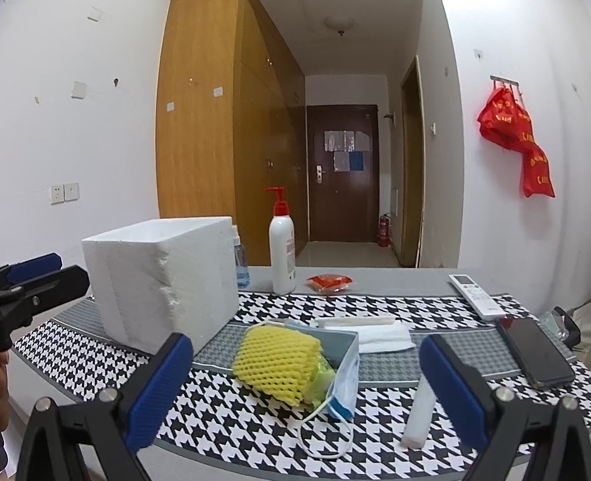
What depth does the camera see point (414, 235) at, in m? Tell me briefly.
Point (414, 235) has a depth from the camera of 2.73 m.
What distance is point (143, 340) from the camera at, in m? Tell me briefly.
The image puts point (143, 340) at a depth of 0.31 m.
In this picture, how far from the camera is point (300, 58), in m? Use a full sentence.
Relative to the camera, point (300, 58) sits at a depth of 2.98 m.
